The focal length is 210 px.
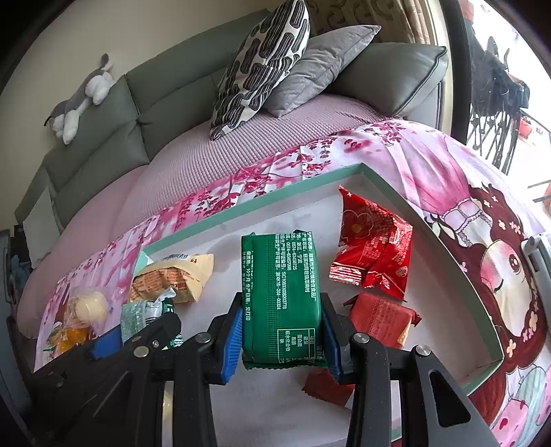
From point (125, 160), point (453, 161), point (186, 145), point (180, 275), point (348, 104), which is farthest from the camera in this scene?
point (125, 160)

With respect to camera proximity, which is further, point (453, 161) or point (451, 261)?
point (453, 161)

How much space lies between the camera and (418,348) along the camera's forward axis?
63mm

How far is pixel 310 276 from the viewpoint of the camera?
10.4cm

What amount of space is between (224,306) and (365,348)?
0.14m

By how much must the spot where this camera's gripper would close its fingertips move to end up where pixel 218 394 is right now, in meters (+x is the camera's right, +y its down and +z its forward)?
(-0.049, 0.083, 0.001)

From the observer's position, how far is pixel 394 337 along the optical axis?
0.338ft

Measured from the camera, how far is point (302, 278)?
0.10 metres

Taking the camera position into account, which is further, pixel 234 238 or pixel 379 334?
pixel 234 238

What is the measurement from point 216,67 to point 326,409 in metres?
1.08

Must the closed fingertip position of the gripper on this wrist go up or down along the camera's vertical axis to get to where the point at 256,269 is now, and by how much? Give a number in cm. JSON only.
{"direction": "up", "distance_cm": 2.3}

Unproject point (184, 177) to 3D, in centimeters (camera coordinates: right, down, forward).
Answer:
(-19.8, -13.7, 39.5)

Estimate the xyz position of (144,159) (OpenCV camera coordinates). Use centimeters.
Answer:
(-62.5, -38.7, 78.5)

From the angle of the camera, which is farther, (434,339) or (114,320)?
(114,320)

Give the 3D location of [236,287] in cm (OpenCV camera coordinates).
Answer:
(-4.0, 4.1, 19.2)

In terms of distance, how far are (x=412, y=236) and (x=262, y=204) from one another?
0.510ft

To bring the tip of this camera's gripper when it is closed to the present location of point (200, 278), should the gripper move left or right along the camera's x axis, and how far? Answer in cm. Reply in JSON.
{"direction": "left", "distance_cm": 7.2}

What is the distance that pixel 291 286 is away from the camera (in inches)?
4.07

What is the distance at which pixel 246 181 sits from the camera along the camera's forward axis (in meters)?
0.31

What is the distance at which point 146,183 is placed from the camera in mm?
452

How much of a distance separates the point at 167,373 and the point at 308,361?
6.3 cm

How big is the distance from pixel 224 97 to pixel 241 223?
0.39m

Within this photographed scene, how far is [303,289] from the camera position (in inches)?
4.02

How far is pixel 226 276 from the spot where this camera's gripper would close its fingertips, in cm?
9.2

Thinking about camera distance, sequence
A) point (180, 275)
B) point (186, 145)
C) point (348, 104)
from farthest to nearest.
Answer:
point (186, 145), point (348, 104), point (180, 275)

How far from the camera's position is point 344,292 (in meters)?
0.16

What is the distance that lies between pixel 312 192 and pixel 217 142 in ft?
1.06
